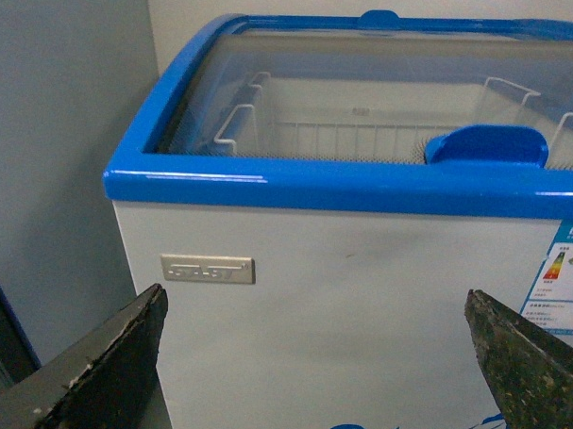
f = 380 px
Q: Camera-to-pixel (363, 221) range?
A: 25.5 cm
Q: i need the depth for pixel (278, 416)
A: 37.0 cm
Q: Tell which is farther away: pixel (487, 169) or pixel (358, 318).
A: Pixel (358, 318)
Q: 10 cm: is pixel (126, 140) farther than that from the camera?
A: Yes
